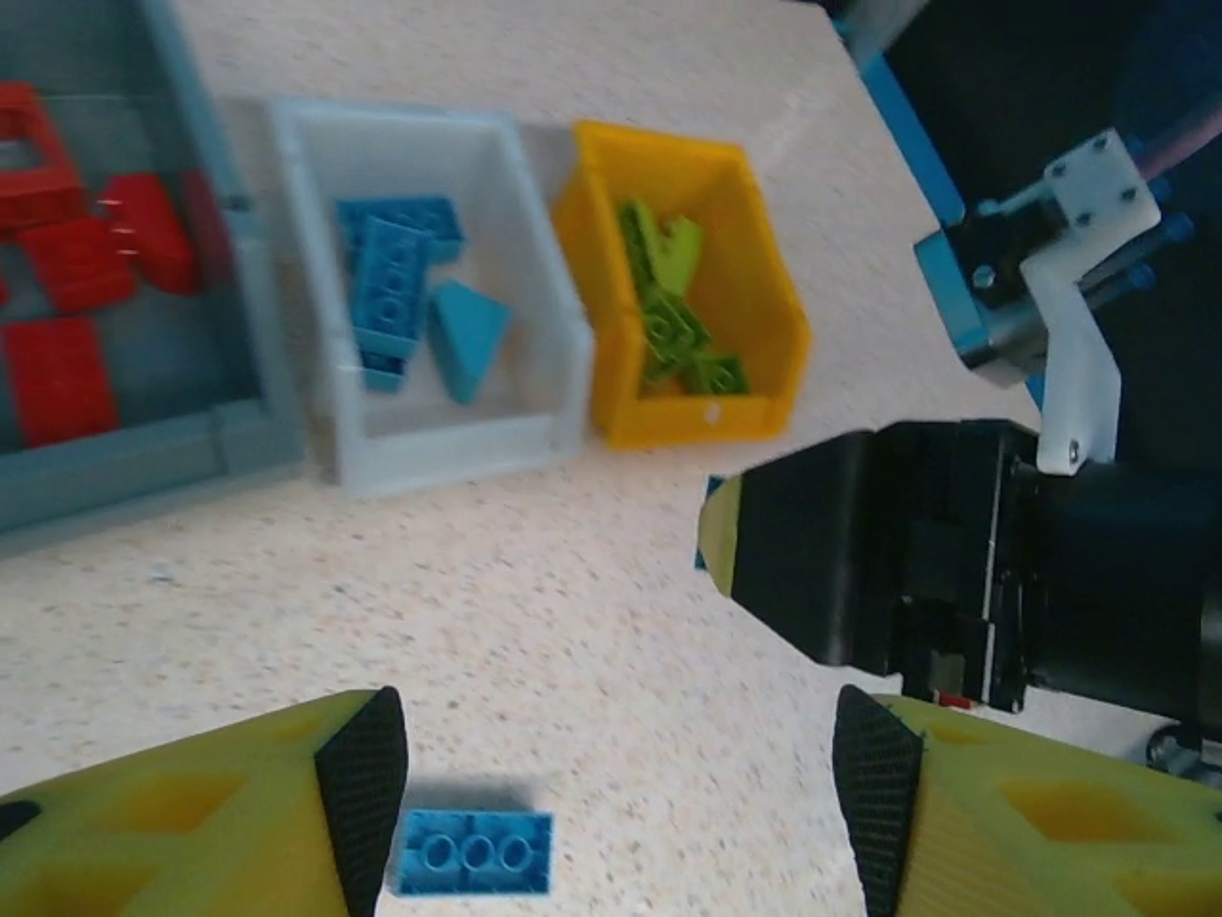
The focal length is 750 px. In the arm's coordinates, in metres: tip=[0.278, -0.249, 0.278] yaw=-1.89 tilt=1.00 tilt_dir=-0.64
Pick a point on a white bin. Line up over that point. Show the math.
White bin: pixel (401, 440)
Where the gripper would land: (341, 787)
Offset right in the image ≈ -0.002 m
Offset up in the image ≈ 0.141 m
Image right, in the arm's axes = (cos(yaw), sin(yaw)) = (cos(-1.89), sin(-1.89)) = (-0.314, -0.949)
Image up, in the arm's axes = (-sin(yaw), cos(yaw)) = (0.949, -0.314)
Move = offset right * image right + offset up * image up = -0.002 * (-0.314, -0.949) + 0.141 * (0.949, -0.314) = (0.134, -0.042) m
Target = tip + move = (0.278, -0.249) + (0.134, -0.042) = (0.412, -0.291) m
Length of the move = sqrt(0.134^2 + (-0.042)^2) = 0.140 m
Lined up before moving (within 0.02 m)? 0.140 >= 0.02, so no
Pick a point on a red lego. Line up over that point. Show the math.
Red lego: pixel (83, 272)
Where the gripper would land: (341, 787)
Offset right in the image ≈ -0.146 m
Offset up in the image ≈ 0.202 m
Image right, in the arm's axes = (cos(yaw), sin(yaw)) = (cos(-1.89), sin(-1.89)) = (-0.314, -0.949)
Image up, in the arm's axes = (-sin(yaw), cos(yaw)) = (0.949, -0.314)
Move = offset right * image right + offset up * image up = -0.146 * (-0.314, -0.949) + 0.202 * (0.949, -0.314) = (0.238, 0.075) m
Target = tip + move = (0.278, -0.249) + (0.238, 0.075) = (0.516, -0.174) m
Length of the move = sqrt(0.238^2 + 0.075^2) = 0.250 m
Lined up before moving (within 0.02 m)? 0.250 >= 0.02, so no
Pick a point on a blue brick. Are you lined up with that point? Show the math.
Blue brick: pixel (388, 304)
Where the gripper would land: (341, 787)
Offset right in the image ≈ -0.019 m (measured in the arm's xy plane; from this camera angle, the point appears right of the landing spot)
Offset up in the image ≈ 0.207 m
Image right, in the arm's axes = (cos(yaw), sin(yaw)) = (cos(-1.89), sin(-1.89)) = (-0.314, -0.949)
Image up, in the arm's axes = (-sin(yaw), cos(yaw)) = (0.949, -0.314)
Move = offset right * image right + offset up * image up = -0.019 * (-0.314, -0.949) + 0.207 * (0.949, -0.314) = (0.202, -0.047) m
Target = tip + move = (0.278, -0.249) + (0.202, -0.047) = (0.480, -0.296) m
Length of the move = sqrt(0.202^2 + (-0.047)^2) = 0.207 m
Lined up (within 0.02 m)? 0.207 >= 0.02, so no
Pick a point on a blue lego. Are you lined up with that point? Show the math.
Blue lego: pixel (468, 323)
Where the gripper would land: (341, 787)
Offset right in the image ≈ 0.023 m
Offset up in the image ≈ 0.218 m
Image right, in the arm's axes = (cos(yaw), sin(yaw)) = (cos(-1.89), sin(-1.89)) = (-0.314, -0.949)
Image up, in the arm's axes = (-sin(yaw), cos(yaw)) = (0.949, -0.314)
Move = offset right * image right + offset up * image up = 0.023 * (-0.314, -0.949) + 0.218 * (0.949, -0.314) = (0.200, -0.090) m
Target = tip + move = (0.278, -0.249) + (0.200, -0.090) = (0.478, -0.339) m
Length of the move = sqrt(0.200^2 + (-0.090)^2) = 0.219 m
Lined up (within 0.02 m)? 0.219 >= 0.02, so no
